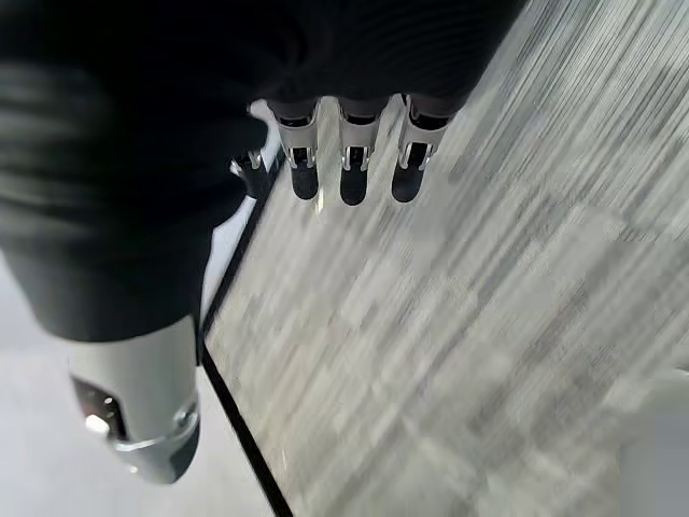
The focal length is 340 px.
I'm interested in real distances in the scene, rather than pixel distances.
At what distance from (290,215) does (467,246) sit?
0.622 metres

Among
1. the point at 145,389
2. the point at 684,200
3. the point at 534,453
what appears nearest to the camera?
the point at 145,389

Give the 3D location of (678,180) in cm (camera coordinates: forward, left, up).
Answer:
(48.3, -50.4, 13.5)

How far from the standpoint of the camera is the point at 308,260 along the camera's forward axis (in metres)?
1.050

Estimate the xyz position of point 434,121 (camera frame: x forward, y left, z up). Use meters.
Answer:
(0.131, -0.041, 0.059)

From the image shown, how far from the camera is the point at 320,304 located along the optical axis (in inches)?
39.15

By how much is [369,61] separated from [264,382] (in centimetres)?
117.8

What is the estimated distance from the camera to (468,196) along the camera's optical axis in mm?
706

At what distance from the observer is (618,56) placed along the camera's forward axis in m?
0.546

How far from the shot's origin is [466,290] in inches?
27.14

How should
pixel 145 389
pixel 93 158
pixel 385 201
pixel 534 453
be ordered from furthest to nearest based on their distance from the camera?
pixel 385 201 → pixel 534 453 → pixel 145 389 → pixel 93 158

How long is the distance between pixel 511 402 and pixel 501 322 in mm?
142

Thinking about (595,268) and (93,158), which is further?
(595,268)

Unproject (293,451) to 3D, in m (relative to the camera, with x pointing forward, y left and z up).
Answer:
(1.018, 0.104, -0.531)

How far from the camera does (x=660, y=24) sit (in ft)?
1.666

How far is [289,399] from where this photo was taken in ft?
3.455

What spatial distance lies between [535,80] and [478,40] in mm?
734

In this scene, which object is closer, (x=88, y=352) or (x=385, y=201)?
(x=88, y=352)

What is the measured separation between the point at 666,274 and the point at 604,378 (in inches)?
6.92

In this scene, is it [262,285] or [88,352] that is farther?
[262,285]

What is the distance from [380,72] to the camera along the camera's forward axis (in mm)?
78

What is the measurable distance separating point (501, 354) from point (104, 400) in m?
0.686

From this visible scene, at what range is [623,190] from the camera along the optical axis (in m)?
0.529
